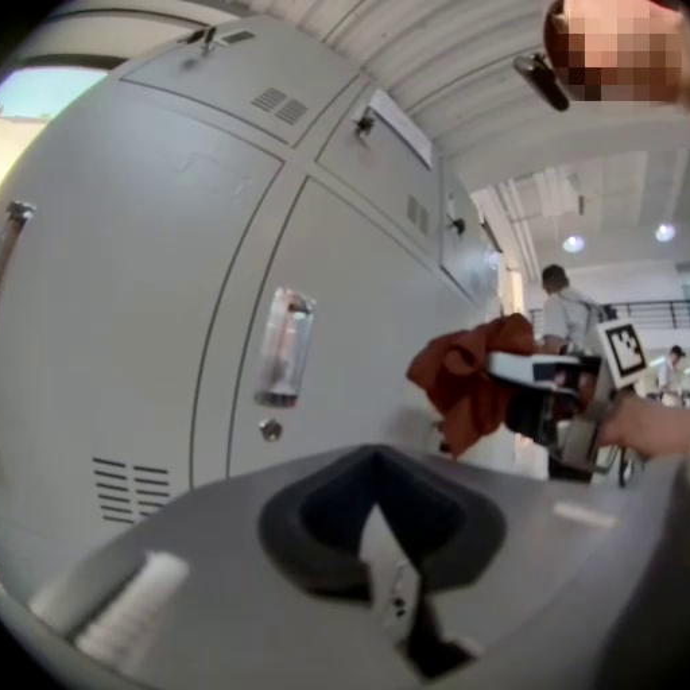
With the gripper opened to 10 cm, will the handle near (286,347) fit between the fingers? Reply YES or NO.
YES.
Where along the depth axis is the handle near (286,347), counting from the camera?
Approx. 184 mm.
